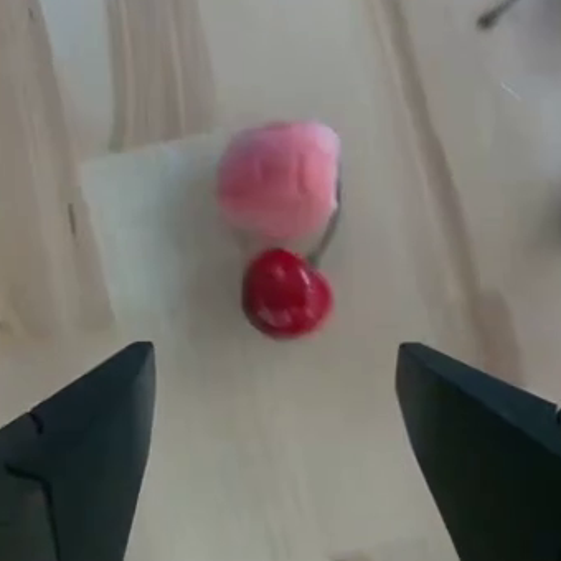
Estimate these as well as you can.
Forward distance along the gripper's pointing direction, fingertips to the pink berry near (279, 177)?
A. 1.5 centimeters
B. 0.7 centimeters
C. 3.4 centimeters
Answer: C. 3.4 centimeters
